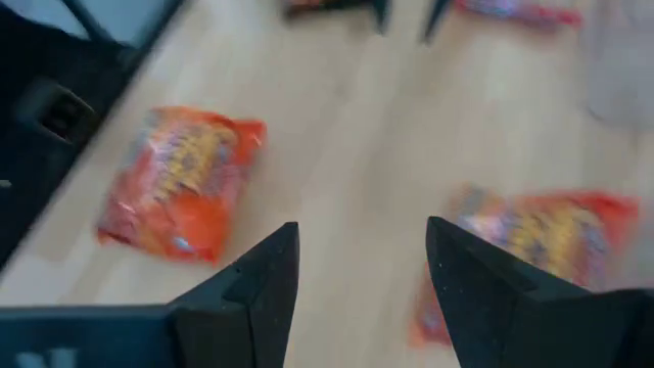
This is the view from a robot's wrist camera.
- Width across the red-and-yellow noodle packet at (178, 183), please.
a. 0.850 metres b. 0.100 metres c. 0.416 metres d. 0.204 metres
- b.
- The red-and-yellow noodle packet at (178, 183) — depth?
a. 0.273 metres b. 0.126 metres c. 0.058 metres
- a.
